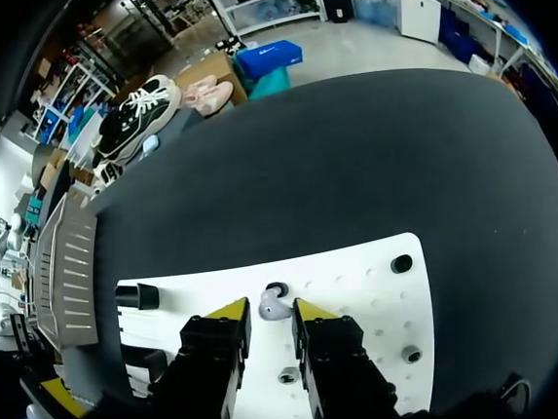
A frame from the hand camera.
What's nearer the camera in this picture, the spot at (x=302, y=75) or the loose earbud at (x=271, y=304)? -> the loose earbud at (x=271, y=304)
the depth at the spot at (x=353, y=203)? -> about 14.4 cm
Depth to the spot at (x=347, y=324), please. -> about 7.6 cm
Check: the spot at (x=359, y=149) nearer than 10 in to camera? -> yes
